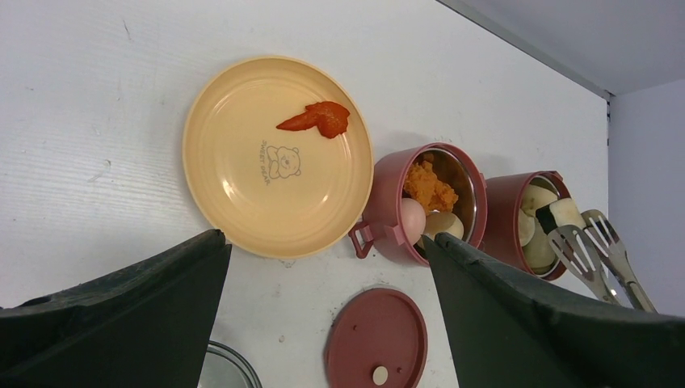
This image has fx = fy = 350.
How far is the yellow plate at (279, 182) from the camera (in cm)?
34.0
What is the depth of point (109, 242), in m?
0.285
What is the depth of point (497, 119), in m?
0.567
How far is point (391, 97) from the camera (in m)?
0.451
